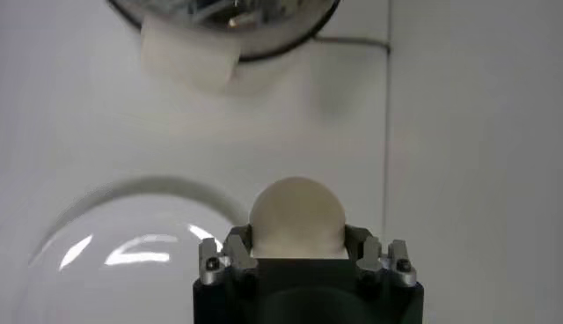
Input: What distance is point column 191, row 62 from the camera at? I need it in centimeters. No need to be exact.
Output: 27 centimeters.
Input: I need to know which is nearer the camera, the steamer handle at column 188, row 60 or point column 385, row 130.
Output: The steamer handle at column 188, row 60.
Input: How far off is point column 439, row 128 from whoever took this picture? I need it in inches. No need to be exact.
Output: 16 inches.
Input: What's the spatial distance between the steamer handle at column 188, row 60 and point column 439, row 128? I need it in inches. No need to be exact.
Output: 13 inches.
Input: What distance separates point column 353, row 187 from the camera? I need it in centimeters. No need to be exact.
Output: 50 centimeters.
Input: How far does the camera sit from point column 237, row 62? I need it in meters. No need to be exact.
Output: 0.28 meters.
